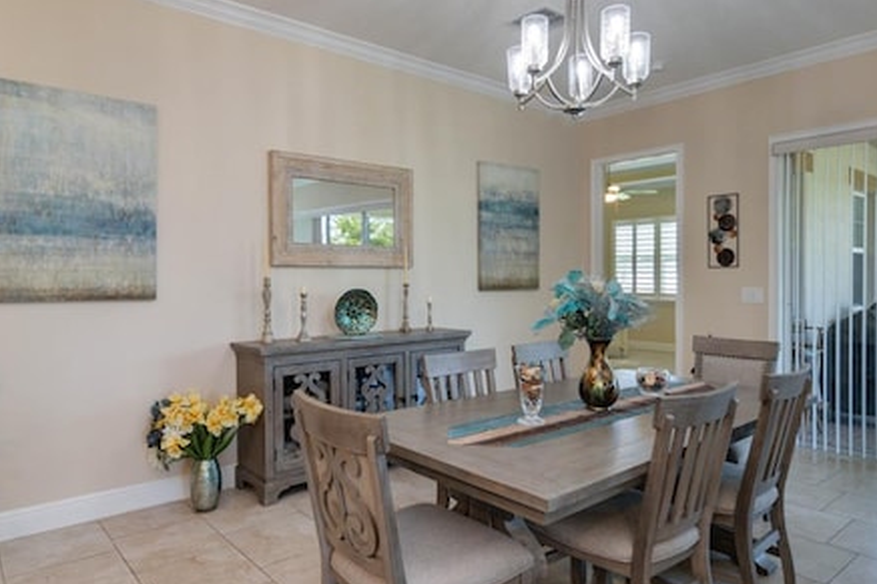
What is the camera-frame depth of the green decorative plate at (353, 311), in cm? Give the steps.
Edges: (356, 288), (356, 335)
True span across the line of sight ≈ 30.8 cm
Span in pixels = 335 - 288 = 47 px
Focal length ≈ 590 px
Distance from the camera = focal length · true span / span in pixels = 590 · 30.8 / 47 = 386.6 cm
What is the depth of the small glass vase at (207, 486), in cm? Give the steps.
Edges: (205, 459), (205, 512)
True span across the line of sight ≈ 28.8 cm
Span in pixels = 512 - 459 = 53 px
Distance from the camera = focal length · true span / span in pixels = 590 · 28.8 / 53 = 320.6 cm
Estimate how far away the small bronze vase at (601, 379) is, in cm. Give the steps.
Edges: (599, 339), (598, 410)
True span across the line of sight ≈ 28.6 cm
Span in pixels = √((599 - 598)² + (410 - 339)²) = 71 px
Distance from the camera = focal length · true span / span in pixels = 590 · 28.6 / 71 = 237.7 cm
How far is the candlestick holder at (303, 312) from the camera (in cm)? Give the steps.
Edges: (303, 289), (303, 341)
True span across the line of sight ≈ 31.1 cm
Span in pixels = 341 - 289 = 52 px
Distance from the camera = focal length · true span / span in pixels = 590 · 31.1 / 52 = 352.9 cm
